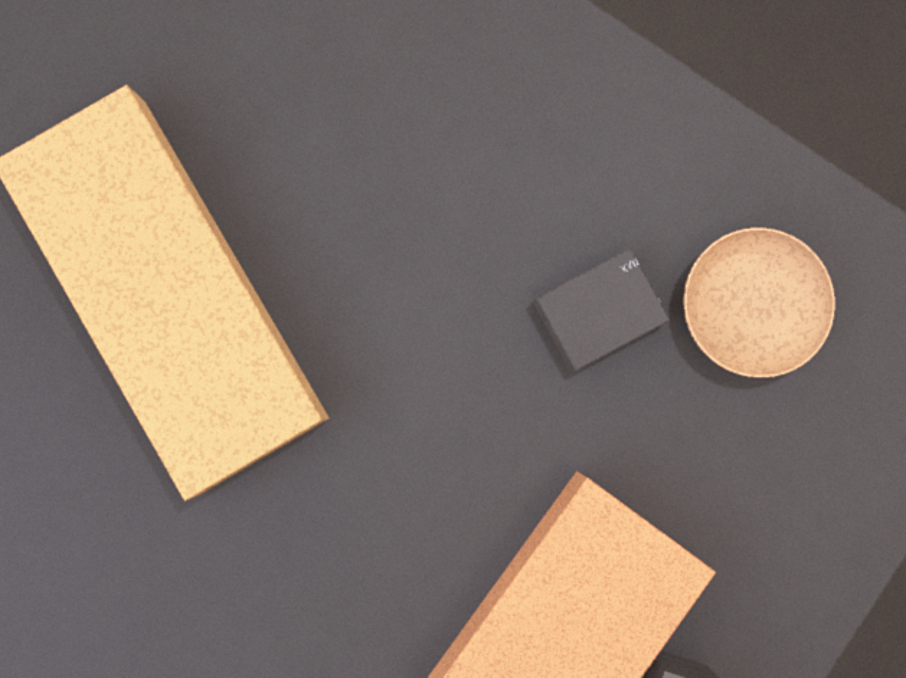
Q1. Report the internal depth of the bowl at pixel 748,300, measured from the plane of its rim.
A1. 1.9 cm

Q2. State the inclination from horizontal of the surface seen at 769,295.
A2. 0°

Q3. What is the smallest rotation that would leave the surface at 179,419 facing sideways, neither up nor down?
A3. 90°

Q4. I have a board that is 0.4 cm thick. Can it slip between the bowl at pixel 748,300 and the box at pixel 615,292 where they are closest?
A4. yes

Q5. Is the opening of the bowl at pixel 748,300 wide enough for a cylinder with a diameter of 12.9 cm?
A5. no

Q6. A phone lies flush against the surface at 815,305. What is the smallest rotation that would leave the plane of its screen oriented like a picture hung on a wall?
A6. 36°

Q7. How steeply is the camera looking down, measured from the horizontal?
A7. 87°

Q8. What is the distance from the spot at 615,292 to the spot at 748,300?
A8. 8.1 cm

